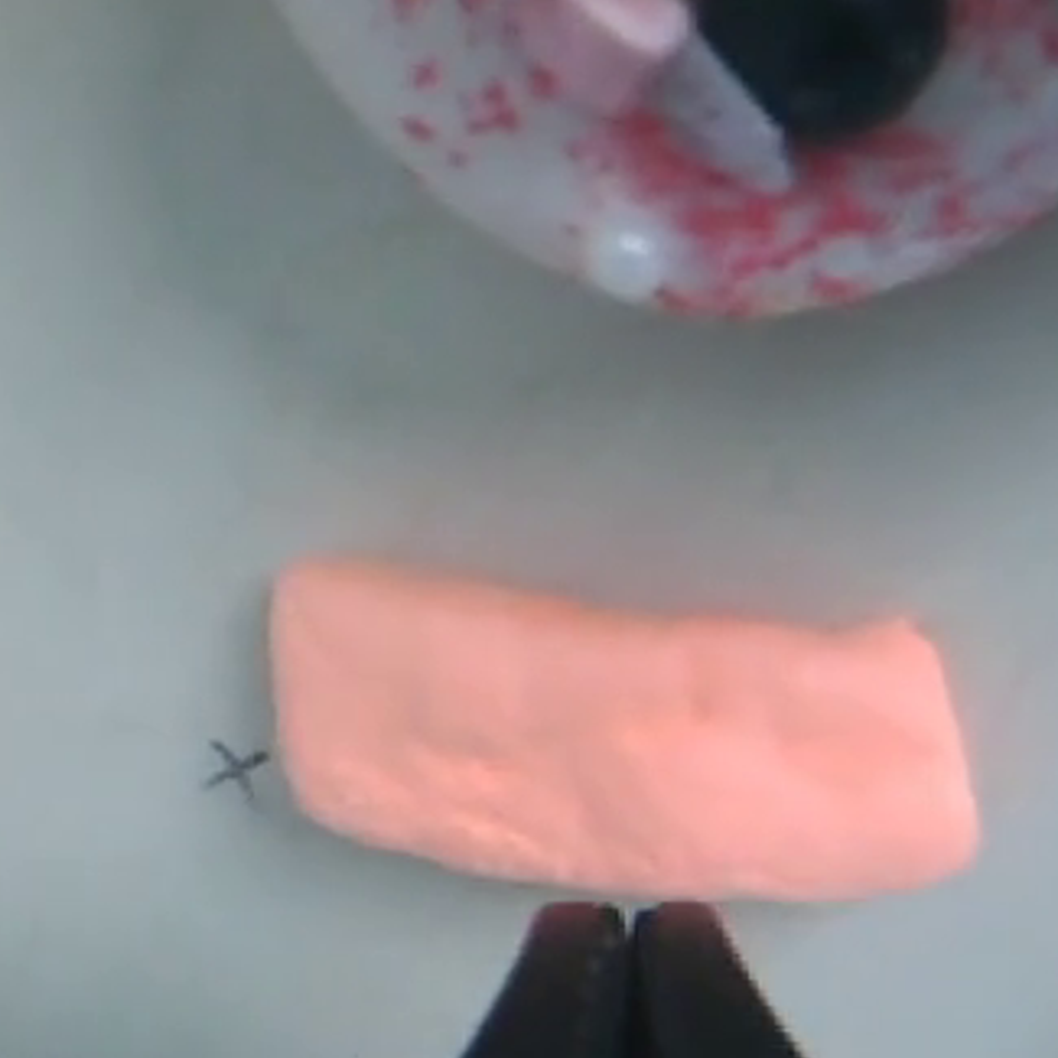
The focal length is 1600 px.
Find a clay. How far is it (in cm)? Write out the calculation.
Position in the image: (620, 756)
Edge pixels: (276, 705), (972, 782)
Apparent size = √((972 − 276)² + (782 − 705)²) = 700 px
Real size ≈ 7.5 cm
Distance from the camera = focal length × real size / apparent size = 1600 × 7.5 / 700 = 17.1 cm
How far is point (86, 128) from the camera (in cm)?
16.0
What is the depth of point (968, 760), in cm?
17.5
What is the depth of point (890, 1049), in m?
0.196
